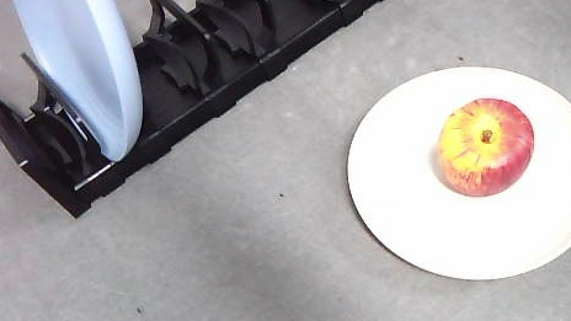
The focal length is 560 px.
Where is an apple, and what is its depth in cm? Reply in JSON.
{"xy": [485, 144], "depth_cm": 43.0}
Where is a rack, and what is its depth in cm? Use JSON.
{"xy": [201, 60], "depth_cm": 52.8}
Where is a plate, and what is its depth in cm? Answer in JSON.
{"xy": [453, 235], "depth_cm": 44.5}
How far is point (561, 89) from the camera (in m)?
0.506
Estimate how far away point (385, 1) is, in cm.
57.2
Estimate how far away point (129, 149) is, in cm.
45.8
